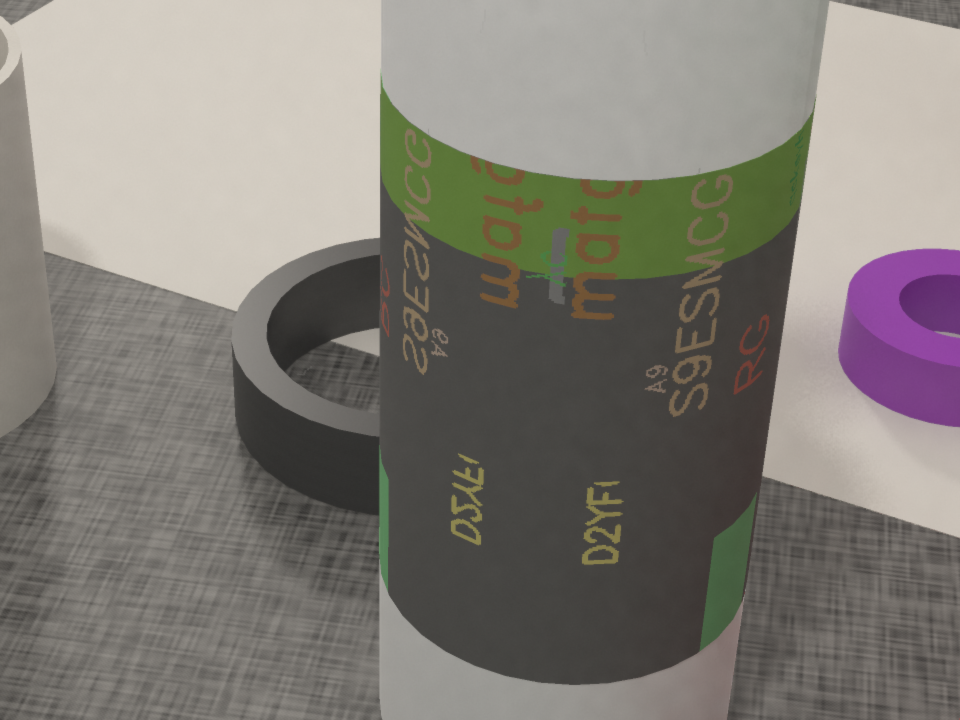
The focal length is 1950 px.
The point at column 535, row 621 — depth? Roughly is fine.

364mm

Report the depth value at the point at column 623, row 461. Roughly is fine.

343mm

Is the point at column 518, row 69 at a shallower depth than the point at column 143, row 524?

Yep

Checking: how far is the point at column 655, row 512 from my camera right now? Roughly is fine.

351mm

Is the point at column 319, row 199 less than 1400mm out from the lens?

Yep

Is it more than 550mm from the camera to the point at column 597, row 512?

Nope

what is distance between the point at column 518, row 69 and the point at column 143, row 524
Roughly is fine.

207mm

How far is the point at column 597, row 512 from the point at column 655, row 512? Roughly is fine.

11mm

